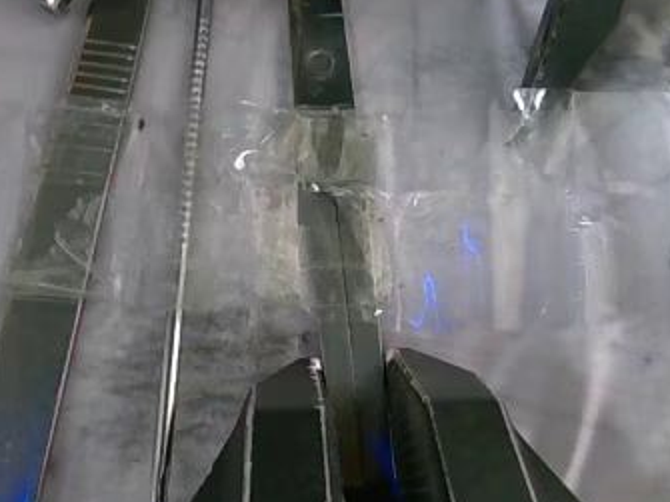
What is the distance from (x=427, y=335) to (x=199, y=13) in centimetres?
5.9

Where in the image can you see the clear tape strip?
(479,155)

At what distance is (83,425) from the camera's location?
0.314ft

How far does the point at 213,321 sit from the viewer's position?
0.102 meters

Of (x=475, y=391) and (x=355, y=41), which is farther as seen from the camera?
(x=355, y=41)

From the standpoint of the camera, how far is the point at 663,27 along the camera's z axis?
0.123 meters

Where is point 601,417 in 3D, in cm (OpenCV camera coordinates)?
(3.4, 2.2, 10.2)

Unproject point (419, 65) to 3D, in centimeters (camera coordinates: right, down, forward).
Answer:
(1.2, -2.7, 12.0)

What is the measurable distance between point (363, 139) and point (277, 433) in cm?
4.9

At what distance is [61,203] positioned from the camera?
0.345 feet

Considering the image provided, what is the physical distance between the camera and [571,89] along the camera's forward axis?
119 mm

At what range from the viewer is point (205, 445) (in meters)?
0.096

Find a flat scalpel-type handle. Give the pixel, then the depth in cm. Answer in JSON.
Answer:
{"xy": [49, 337], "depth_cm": 9.8}

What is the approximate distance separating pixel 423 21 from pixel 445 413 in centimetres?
6.6

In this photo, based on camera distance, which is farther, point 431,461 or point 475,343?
point 475,343

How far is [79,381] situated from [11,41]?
5.2cm

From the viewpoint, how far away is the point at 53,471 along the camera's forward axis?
0.307ft

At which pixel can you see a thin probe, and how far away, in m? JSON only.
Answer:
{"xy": [183, 237], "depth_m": 0.106}

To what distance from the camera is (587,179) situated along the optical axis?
0.114 metres

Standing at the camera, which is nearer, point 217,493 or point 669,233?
point 217,493
